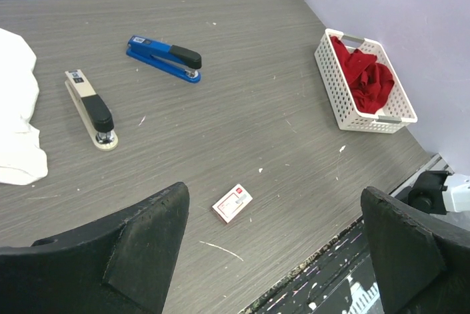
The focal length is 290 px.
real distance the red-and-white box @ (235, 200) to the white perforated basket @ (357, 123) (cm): 37.3
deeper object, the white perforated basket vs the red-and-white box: white perforated basket
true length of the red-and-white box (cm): 6.6
